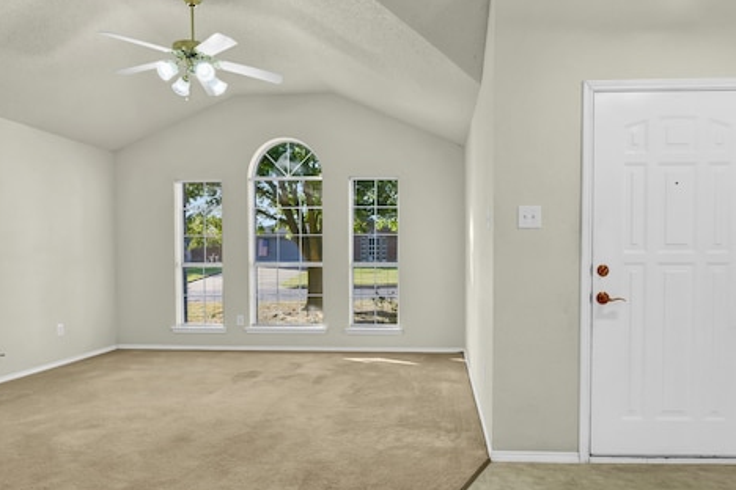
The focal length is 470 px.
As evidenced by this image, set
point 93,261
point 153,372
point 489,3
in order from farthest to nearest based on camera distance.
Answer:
point 93,261
point 153,372
point 489,3

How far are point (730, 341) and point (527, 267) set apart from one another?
1155mm

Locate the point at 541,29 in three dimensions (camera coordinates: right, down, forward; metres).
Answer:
(0.95, -1.16, 2.51)

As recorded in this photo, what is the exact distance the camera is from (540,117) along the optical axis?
8.22 feet

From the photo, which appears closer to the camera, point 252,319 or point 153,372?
point 153,372

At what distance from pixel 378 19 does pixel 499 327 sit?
2.16 metres

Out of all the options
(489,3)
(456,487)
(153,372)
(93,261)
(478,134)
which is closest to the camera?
(456,487)

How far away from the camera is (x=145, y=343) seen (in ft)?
20.0

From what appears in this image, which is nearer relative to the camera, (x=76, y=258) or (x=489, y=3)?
(x=489, y=3)

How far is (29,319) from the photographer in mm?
5027

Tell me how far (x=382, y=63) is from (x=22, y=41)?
2.74 m

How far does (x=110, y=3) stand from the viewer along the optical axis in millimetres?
3784

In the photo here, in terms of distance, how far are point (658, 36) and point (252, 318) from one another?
16.5ft

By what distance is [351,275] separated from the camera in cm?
581

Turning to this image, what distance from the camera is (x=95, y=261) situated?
19.3ft

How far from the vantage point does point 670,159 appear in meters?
2.40

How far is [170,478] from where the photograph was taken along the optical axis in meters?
2.50

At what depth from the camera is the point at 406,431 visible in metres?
3.06

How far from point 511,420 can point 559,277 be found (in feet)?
2.73

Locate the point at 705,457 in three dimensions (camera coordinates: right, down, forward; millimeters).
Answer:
(1834, 1159, 2348)

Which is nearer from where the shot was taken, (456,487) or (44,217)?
(456,487)

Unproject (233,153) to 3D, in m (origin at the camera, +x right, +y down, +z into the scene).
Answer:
(-1.63, -1.12, 6.04)

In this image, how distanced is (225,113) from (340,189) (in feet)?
5.61
